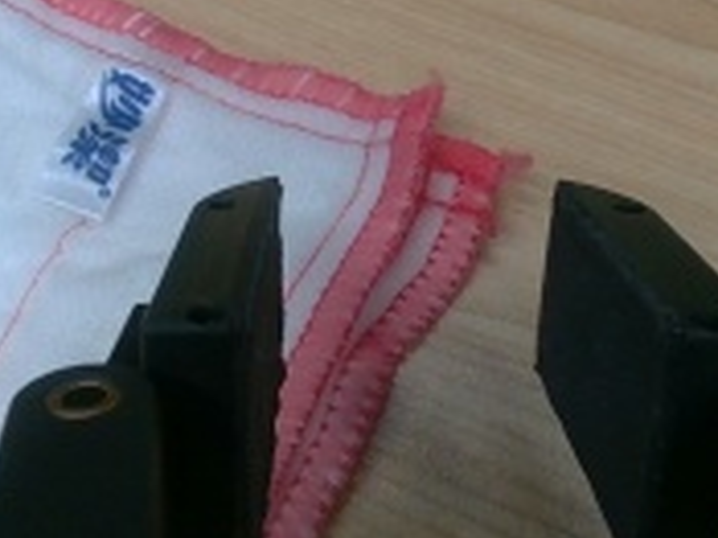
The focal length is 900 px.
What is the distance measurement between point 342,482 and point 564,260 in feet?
0.17

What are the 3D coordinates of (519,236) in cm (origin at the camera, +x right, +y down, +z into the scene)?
(2.6, -0.6, 14.8)

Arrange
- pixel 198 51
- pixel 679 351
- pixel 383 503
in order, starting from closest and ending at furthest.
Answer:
pixel 679 351, pixel 383 503, pixel 198 51

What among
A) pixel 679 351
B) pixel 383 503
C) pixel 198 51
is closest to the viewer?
pixel 679 351

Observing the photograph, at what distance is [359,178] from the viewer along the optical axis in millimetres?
150

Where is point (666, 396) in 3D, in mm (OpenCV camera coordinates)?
(25, 10, 74)

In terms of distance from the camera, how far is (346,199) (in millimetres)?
149

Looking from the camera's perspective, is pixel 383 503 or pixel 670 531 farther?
pixel 383 503

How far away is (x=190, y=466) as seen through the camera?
0.08 metres

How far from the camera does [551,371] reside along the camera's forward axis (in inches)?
3.91

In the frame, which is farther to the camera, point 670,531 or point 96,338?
point 96,338

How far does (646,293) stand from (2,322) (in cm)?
9.6

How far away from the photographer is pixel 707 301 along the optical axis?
77 millimetres

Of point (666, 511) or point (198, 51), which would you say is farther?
point (198, 51)

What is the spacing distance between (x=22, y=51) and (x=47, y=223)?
32mm

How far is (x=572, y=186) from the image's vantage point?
9.8 centimetres

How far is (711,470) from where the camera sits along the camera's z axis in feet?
0.25

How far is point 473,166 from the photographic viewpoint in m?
0.15

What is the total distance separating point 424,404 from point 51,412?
75 mm

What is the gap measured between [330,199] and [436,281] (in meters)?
0.02

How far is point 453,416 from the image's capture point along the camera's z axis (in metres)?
0.14

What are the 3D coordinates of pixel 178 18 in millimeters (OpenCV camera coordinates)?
(-35, -49, 169)
